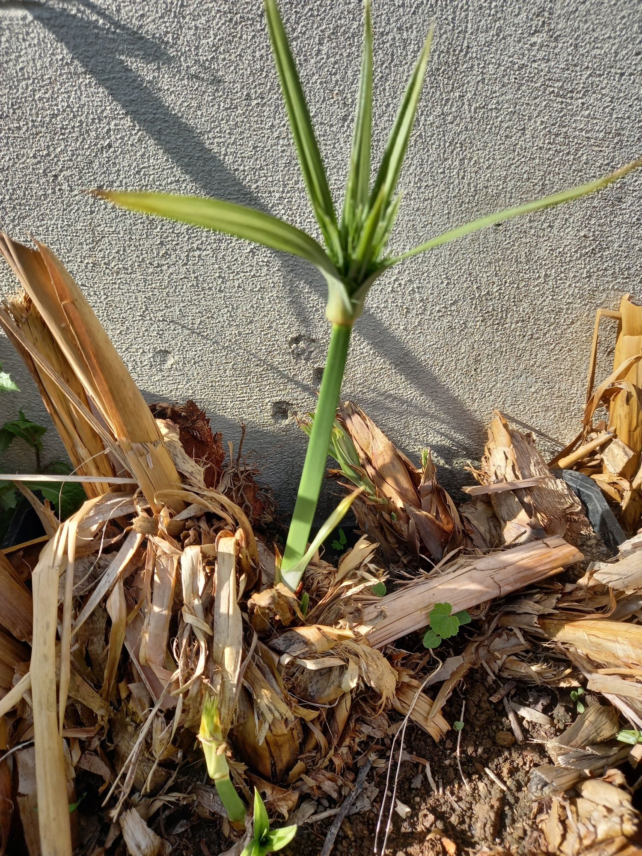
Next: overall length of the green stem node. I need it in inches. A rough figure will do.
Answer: 6in
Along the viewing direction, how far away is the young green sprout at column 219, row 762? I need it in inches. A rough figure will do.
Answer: 16in
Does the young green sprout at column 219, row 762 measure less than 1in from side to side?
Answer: Yes
